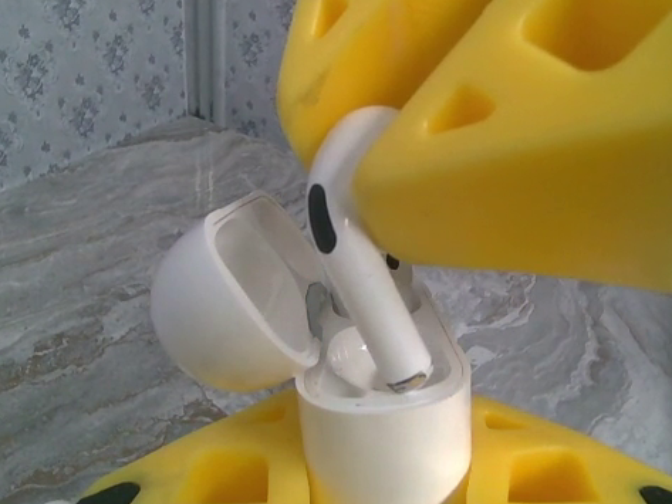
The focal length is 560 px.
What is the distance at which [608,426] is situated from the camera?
0.423 meters

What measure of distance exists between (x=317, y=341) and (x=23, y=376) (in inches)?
16.29

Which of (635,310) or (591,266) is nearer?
(591,266)

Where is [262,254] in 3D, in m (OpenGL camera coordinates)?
(-0.010, 0.000, -0.078)

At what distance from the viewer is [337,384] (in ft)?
0.218

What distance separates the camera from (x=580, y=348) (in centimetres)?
49.2

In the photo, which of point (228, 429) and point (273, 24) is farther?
point (273, 24)

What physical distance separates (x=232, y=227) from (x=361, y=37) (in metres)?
0.030

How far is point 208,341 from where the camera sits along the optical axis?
68 millimetres

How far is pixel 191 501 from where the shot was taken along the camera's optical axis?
7.3cm

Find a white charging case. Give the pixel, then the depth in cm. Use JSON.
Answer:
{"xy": [385, 425], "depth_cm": 6.1}

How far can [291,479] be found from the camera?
71 mm

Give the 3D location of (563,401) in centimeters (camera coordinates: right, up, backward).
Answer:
(18.2, -12.0, -44.0)

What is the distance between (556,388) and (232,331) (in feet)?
1.452

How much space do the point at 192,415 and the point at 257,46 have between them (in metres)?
0.552

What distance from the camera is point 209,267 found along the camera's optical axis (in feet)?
0.217

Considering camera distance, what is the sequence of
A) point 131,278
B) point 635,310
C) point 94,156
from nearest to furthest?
point 131,278 < point 635,310 < point 94,156

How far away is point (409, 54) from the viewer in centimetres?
6.6
